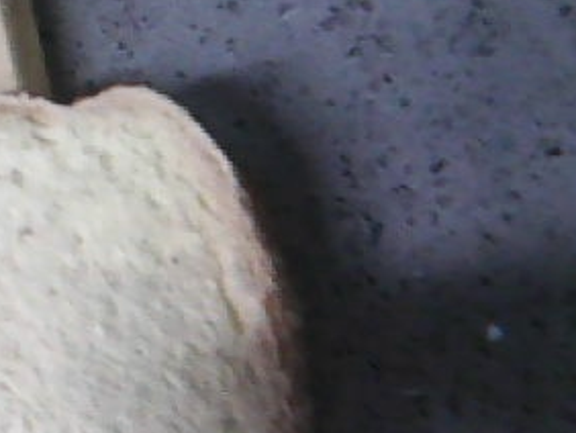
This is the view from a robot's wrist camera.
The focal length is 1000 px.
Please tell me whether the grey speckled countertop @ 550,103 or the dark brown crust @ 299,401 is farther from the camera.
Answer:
grey speckled countertop
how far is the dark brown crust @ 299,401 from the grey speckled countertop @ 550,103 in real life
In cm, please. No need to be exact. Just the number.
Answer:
8
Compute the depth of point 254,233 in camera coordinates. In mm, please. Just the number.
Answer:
171
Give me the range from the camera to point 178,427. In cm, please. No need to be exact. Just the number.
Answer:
17
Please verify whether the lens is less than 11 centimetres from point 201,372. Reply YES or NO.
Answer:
NO
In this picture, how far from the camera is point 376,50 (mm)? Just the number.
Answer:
207
